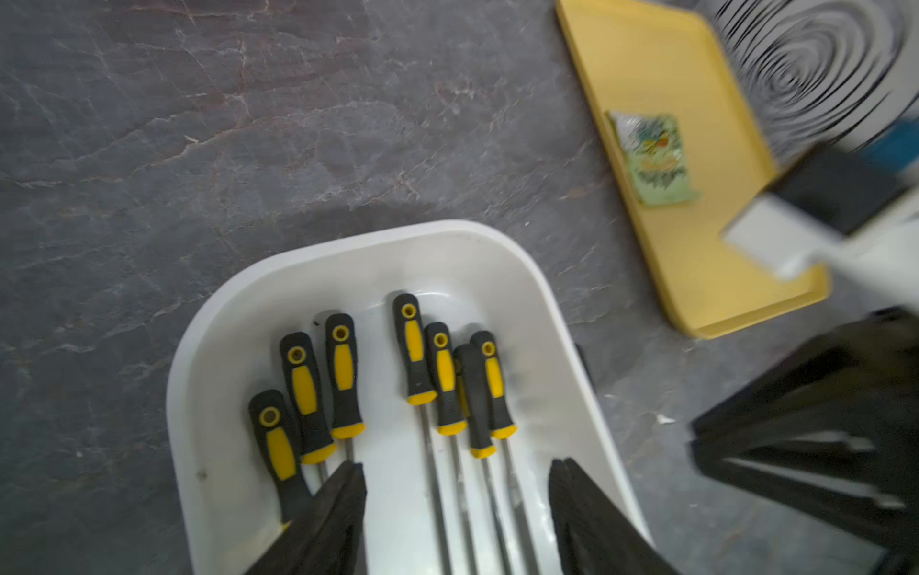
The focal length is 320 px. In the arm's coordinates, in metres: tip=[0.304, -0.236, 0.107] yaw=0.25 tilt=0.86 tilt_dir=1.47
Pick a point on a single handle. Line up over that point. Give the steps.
Single handle: pixel (414, 349)
Spot straight below the gripper: (393, 440)
Gap right in the image ≈ 0.007 m
Gap up in the image ≈ 0.047 m
Image right, in the arm's axes = (cos(yaw), sin(yaw)) = (cos(0.25), sin(0.25)) = (0.969, 0.247)
Image up, in the arm's axes = (-sin(yaw), cos(yaw)) = (-0.247, 0.969)
Move = gap right * image right + gap up * image up = 0.007 * (0.969, 0.247) + 0.047 * (-0.247, 0.969) = (-0.005, 0.047) m
Goal = tip + move = (0.304, -0.236) + (-0.005, 0.047) = (0.299, -0.189) m
Distance to move = sqrt((-0.005)^2 + 0.047^2) = 0.047 m
Already lined up (within 0.02 m)? 0.047 >= 0.02, so no
